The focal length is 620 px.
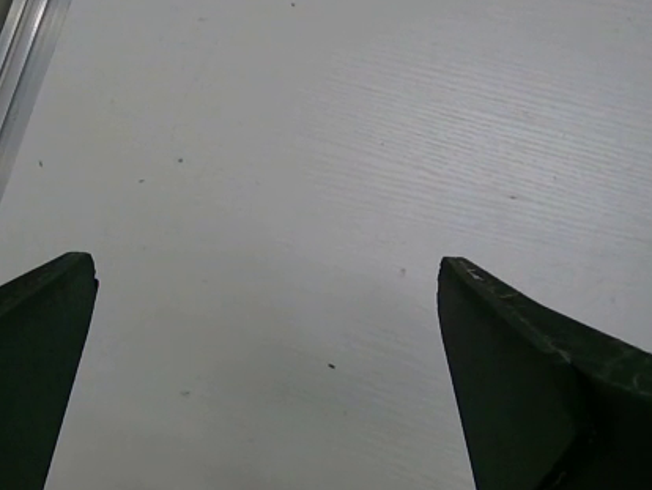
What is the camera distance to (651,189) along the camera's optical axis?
34.7cm

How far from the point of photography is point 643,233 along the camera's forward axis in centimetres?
34.6

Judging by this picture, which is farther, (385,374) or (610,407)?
(385,374)

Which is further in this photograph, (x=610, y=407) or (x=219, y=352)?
(x=219, y=352)

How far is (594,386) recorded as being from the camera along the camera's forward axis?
0.08 meters

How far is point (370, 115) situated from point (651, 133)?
15.5cm

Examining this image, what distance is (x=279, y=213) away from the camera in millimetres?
365

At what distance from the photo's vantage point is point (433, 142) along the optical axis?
360 millimetres

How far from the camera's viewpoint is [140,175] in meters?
0.37

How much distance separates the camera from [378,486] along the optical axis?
13.70 inches

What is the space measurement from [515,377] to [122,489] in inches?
12.69

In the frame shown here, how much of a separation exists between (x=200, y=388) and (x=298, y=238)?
0.10 m

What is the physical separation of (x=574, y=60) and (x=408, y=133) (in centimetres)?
10.3

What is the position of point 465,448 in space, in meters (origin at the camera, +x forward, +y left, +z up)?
(0.346, -0.074, -0.109)

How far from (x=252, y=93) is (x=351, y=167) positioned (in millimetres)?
77

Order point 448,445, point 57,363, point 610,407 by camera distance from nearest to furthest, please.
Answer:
point 610,407 < point 57,363 < point 448,445

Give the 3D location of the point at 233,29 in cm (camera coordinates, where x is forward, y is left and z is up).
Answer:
(37.6, 5.8, 13.5)

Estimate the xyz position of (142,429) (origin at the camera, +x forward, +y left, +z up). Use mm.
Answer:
(362, 107, -107)

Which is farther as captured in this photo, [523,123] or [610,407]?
[523,123]

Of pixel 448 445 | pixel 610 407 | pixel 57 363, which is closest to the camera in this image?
pixel 610 407

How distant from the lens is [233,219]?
14.44 inches

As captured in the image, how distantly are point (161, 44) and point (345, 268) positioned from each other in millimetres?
183

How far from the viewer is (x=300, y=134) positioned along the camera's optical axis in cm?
36.7
